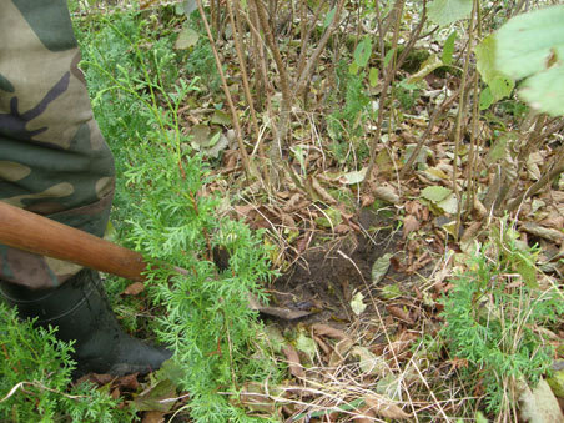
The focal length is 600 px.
From where the picture was taken, the large green leaf at pixel 492,72 is about 80.3 cm away.
The dry stick at pixel 473,146 is at a depth of 111.8 cm.
From the dry brown leaf at pixel 328,331 to the large green leaf at pixel 492,72 it is 55.8 cm.
Between the spot at 6,354 and the dry brown leaf at pixel 328,331, the object deeper in the scene is the dry brown leaf at pixel 328,331.
Of the spot at 555,94 and the spot at 129,270, the lower depth value goes to the spot at 555,94.
The segment joining the dry stick at pixel 473,146 and the spot at 129,270 has a length of 65.7 cm.
